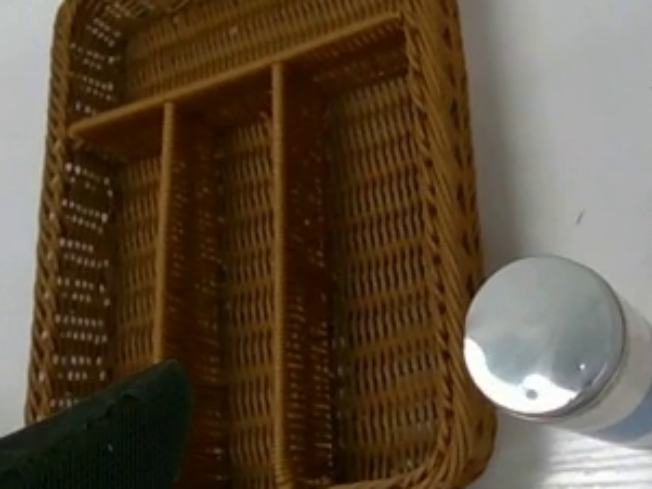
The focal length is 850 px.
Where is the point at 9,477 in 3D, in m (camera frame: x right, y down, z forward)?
(-0.035, 0.026, 0.100)

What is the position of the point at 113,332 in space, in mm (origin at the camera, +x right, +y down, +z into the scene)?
(-140, 60, 602)

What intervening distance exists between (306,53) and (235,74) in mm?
49

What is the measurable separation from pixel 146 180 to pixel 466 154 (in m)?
0.250

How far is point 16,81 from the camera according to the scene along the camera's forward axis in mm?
766

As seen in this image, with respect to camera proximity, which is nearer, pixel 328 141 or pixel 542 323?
pixel 542 323

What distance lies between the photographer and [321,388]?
48.3cm

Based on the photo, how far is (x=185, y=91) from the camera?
555mm

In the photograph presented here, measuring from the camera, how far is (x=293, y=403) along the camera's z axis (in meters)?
0.457

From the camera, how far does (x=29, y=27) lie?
2.553 feet

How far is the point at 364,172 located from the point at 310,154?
34 millimetres

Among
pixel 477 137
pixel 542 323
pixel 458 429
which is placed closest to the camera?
pixel 542 323

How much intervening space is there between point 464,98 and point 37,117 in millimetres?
392

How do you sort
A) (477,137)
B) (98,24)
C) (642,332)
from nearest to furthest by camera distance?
(642,332), (477,137), (98,24)

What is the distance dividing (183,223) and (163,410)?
41.3cm

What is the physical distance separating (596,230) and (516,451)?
0.410 feet

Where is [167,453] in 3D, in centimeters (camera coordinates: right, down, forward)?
(-2.6, 3.5, 14.5)

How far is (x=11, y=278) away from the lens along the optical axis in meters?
0.696

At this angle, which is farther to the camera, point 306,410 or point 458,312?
point 306,410

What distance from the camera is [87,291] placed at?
1.960ft

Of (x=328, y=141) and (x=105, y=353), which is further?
(x=105, y=353)

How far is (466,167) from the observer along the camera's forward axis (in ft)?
1.573

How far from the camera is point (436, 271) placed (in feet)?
1.378
